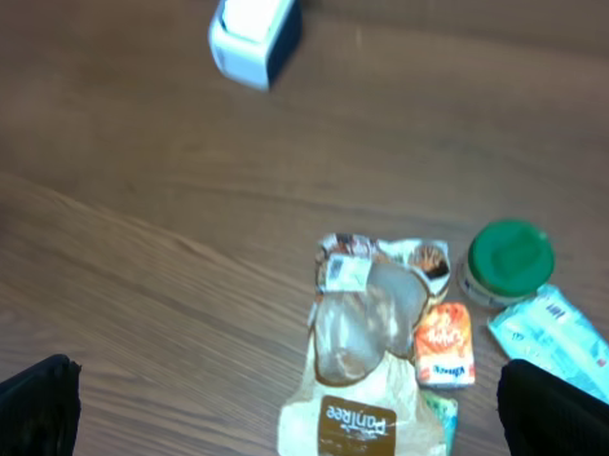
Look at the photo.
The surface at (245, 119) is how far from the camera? Maybe 55.2 cm.
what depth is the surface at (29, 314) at Maybe 51.0 cm.
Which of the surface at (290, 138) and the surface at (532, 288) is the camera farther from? The surface at (290, 138) is the more distant one.
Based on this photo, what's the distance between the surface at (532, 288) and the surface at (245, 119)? Just about 38.8 cm.
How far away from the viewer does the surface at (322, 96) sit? The depth is 54.4 cm.
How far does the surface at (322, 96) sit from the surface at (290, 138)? Approximately 7.3 cm.
